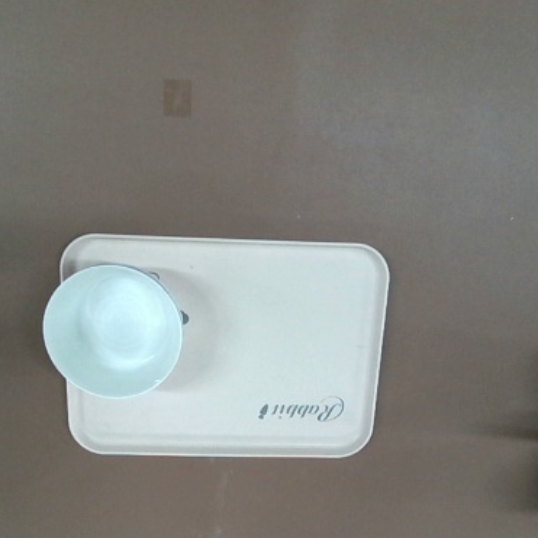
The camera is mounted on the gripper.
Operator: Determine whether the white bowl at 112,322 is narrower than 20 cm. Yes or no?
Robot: Yes
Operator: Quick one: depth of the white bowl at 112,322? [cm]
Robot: About 52.4 cm
